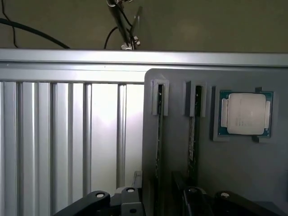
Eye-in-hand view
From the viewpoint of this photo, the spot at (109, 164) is 206 millimetres away.
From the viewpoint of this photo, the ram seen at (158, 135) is 187 millimetres away.
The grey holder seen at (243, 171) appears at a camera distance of 194 millimetres.
